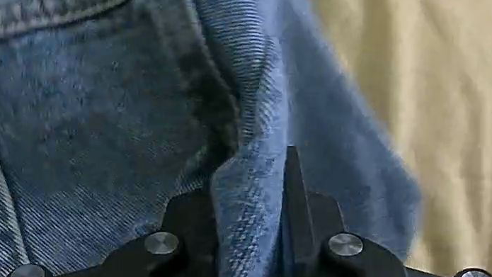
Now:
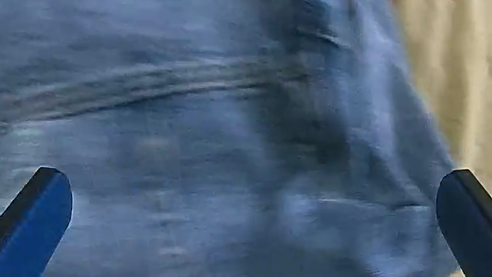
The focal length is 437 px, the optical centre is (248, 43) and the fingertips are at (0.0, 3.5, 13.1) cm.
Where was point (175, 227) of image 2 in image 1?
[2, 242]
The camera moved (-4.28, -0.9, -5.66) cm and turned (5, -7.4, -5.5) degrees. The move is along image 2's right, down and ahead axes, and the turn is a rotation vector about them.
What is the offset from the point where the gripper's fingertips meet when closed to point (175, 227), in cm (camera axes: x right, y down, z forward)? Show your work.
Same point in image 1: (2, 242)
Lens distortion: too large to triangulate
Estimated depth ≈ 18.1 cm
Right of the camera ≈ -3.3 cm
Down from the camera ≈ 8.2 cm
From the fingertips = (right, down, depth) − fingertips = (-3.3, 8.2, 18.1) − (0.0, 3.5, 13.1) = (-3.3, 4.7, 5.0) cm
Between the fingers? no
